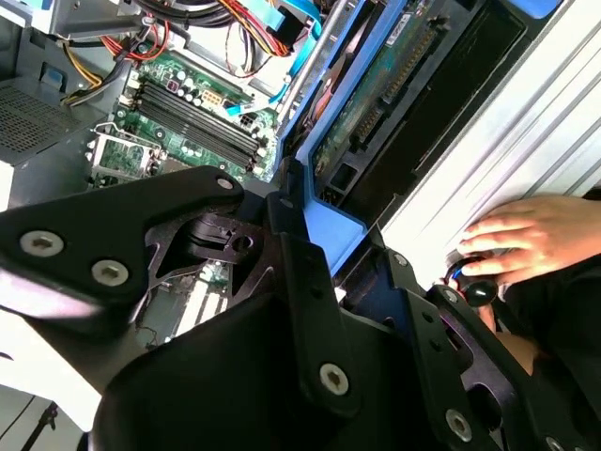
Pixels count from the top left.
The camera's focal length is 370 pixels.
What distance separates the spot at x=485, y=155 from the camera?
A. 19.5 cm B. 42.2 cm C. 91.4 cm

B

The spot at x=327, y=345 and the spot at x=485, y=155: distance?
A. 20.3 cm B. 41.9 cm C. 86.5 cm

B

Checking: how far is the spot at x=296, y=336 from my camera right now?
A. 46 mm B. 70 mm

B

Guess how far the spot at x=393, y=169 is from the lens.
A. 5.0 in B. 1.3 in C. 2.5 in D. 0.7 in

A

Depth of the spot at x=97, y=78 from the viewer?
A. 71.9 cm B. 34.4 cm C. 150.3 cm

B

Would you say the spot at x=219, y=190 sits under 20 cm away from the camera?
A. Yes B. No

A

